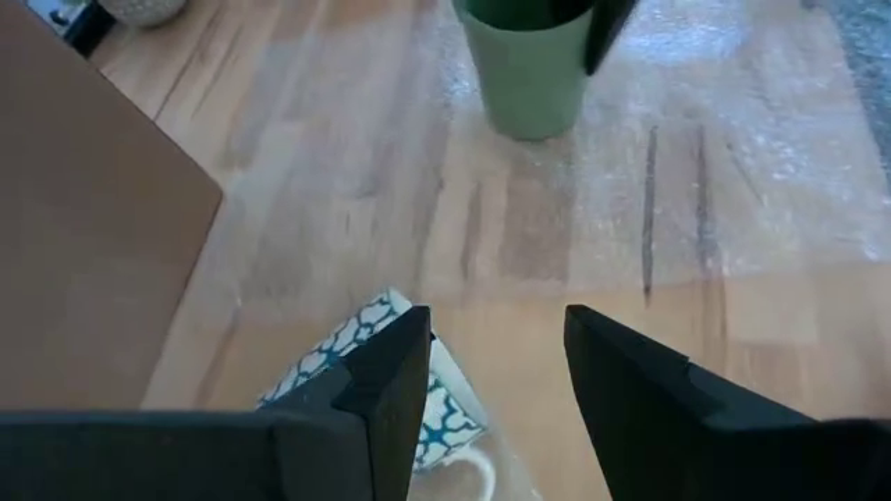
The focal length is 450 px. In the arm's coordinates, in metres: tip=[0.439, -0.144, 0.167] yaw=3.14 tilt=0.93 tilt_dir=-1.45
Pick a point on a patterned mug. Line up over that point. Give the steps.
Patterned mug: at (443, 412)
Spot straight below the gripper: (520, 448)
Offset right in the image ~ -0.028 m
Offset up in the image ~ 0.002 m
Image right, in the arm's axes = (cos(yaw), sin(yaw)) = (cos(3.14), sin(3.14)) = (-1.000, 0.002)
Image up, in the arm's axes = (-sin(yaw), cos(yaw)) = (-0.002, -1.000)
Move = offset right * image right + offset up * image up = -0.028 * (-1.000, 0.002) + 0.002 * (-0.002, -1.000) = (0.028, -0.002) m
Goal = tip + move = (0.439, -0.144) + (0.028, -0.002) = (0.467, -0.146) m
Length of the move = sqrt(0.028**2 + (-0.002)**2) = 0.028 m
Lined up before moving (within 0.02 m)? 0.028 >= 0.02, so no
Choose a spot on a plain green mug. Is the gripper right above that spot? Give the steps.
Plain green mug: at (529, 70)
Spot straight below the gripper: (520, 448)
Offset right in the image ~ 0.027 m
Offset up in the image ~ 0.203 m
Image right, in the arm's axes = (cos(yaw), sin(yaw)) = (cos(3.14), sin(3.14)) = (-1.000, 0.002)
Image up, in the arm's axes = (-sin(yaw), cos(yaw)) = (-0.002, -1.000)
Move = offset right * image right + offset up * image up = 0.027 * (-1.000, 0.002) + 0.203 * (-0.002, -1.000) = (-0.027, -0.203) m
Goal = tip + move = (0.439, -0.144) + (-0.027, -0.203) = (0.412, -0.347) m
Length of the move = sqrt((-0.027)**2 + (-0.203)**2) = 0.205 m
Lined up (within 0.02 m)? 0.205 >= 0.02, so no
